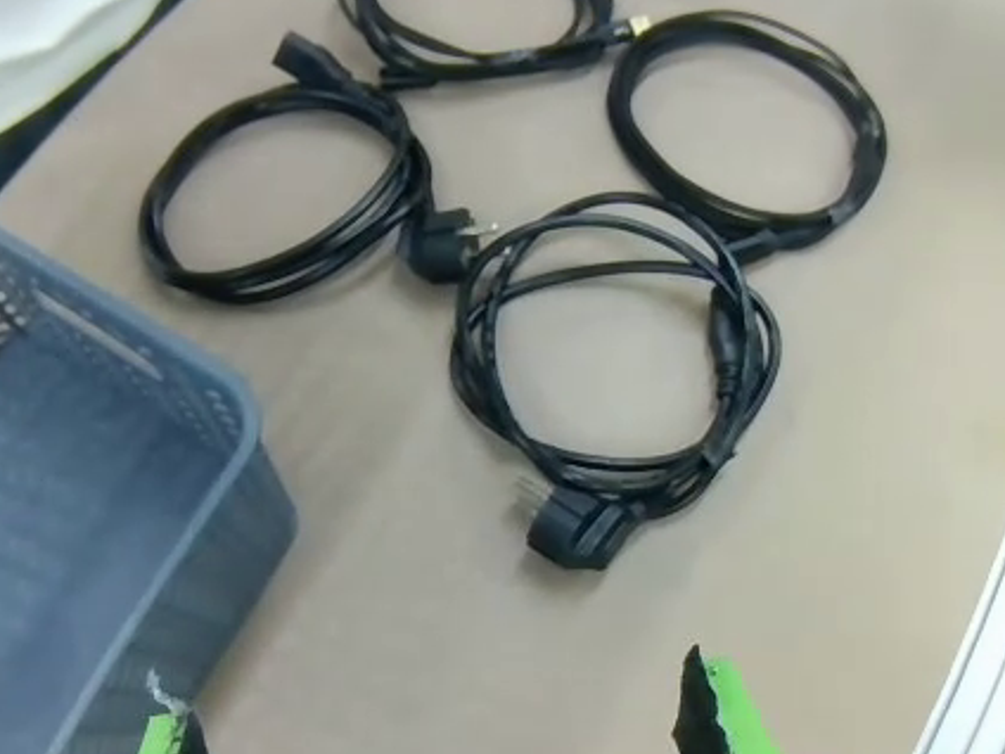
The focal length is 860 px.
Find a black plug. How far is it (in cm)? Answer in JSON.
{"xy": [581, 529], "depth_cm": 36.5}
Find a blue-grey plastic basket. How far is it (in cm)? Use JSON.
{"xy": [1, 503], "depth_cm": 40.2}
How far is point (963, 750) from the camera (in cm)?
49.5
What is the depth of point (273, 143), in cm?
46.0
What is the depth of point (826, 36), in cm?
47.9
